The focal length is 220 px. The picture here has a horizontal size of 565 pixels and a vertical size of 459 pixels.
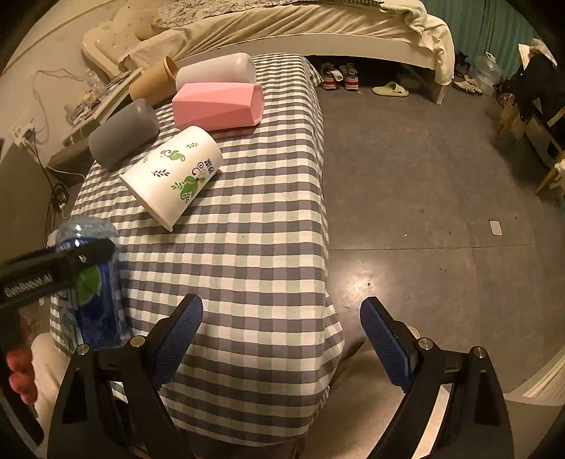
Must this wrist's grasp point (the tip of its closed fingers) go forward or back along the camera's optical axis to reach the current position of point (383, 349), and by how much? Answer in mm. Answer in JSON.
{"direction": "back", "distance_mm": 49}

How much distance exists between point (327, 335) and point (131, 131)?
335 millimetres

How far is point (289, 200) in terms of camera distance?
0.183m

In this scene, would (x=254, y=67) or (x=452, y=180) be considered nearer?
(x=254, y=67)

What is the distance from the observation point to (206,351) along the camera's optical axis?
14.2cm

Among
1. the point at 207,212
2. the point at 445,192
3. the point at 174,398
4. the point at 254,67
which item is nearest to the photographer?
the point at 174,398

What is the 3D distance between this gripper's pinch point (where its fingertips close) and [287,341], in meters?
0.037

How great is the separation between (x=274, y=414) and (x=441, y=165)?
1.088 m

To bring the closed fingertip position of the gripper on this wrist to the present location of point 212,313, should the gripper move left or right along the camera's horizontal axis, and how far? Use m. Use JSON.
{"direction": "left", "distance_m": 0.054}

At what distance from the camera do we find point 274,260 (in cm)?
16.4

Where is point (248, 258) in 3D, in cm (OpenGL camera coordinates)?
(-2.7, -1.7, -16.7)

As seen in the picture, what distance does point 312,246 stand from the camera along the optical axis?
164mm

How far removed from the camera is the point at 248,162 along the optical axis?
0.207m

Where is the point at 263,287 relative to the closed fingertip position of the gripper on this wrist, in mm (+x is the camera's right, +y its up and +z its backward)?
(-15, 0, -28)

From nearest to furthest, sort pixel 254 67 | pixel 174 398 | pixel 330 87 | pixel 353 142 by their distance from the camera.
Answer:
pixel 174 398, pixel 254 67, pixel 353 142, pixel 330 87

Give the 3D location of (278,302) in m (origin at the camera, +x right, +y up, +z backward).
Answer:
(-0.003, -0.046, -0.151)

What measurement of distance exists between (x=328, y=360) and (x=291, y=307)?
0.176 feet

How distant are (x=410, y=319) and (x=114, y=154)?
82.6cm

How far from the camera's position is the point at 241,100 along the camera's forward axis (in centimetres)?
18.9

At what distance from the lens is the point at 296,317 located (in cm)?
14.5

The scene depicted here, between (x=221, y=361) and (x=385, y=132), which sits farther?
(x=385, y=132)

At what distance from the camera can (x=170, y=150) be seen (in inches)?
5.99

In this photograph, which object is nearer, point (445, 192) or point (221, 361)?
point (221, 361)

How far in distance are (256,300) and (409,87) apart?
5.264ft

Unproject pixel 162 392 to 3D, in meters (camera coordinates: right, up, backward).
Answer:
(-0.102, -0.133, -0.129)

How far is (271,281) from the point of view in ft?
0.517

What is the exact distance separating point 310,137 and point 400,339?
0.206 m
